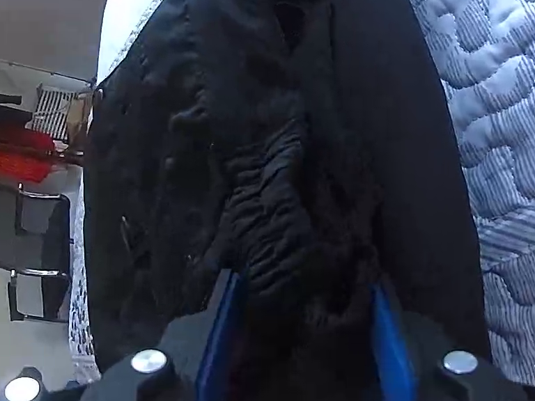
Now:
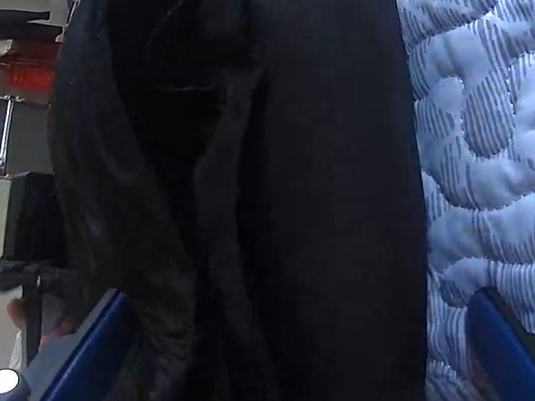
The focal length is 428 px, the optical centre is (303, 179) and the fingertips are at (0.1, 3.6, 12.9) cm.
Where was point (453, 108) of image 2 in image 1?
[449, 30]
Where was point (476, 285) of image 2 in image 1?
[485, 136]
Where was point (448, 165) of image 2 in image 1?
[452, 64]
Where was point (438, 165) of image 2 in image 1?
[445, 67]
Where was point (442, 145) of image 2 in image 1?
[445, 54]
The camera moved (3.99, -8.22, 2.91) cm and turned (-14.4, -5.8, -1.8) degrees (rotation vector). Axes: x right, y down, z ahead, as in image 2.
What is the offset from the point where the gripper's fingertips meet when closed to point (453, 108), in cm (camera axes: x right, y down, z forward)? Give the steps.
Same point in image 1: (449, 30)
Lens distortion: too large to triangulate
Estimated depth ≈ 11.3 cm
Right of the camera ≈ 4.2 cm
Down from the camera ≈ -2.0 cm
Offset = (right, down, depth) - fingertips = (4.2, -2.0, 11.3) - (0.1, 3.6, 12.9) = (4.1, -5.6, -1.6) cm
Would closing now pinch that exact spot? no
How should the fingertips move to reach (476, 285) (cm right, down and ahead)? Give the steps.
Same point in image 1: (485, 136)
Lens distortion: noticeable, but triangulation still works here
Corrected for the turn = (485, 136) rotated by (14.4, 5.8, 1.8) degrees = (555, 24)
Disparity in y = 24 - 285 = -261 px
Pixels from centre = 24 - 179 = -155 px
Depth = (focal length · move down - pixels from centre · move ahead) / disparity = (428 · (-8.22) - (-155) · 2.91) / (-261) = (-3518.16 - (-451.05)) / (-261) = -3067.11 / (-261) = 11.8 cm
Right of the camera ≈ 5.2 cm
Down from the camera ≈ 3.2 cm
Offset = (right, down, depth) - fingertips = (5.2, 3.2, 11.8) - (0.1, 3.6, 12.9) = (5.1, -0.4, -1.1) cm
Would closing now pinch that exact spot? no
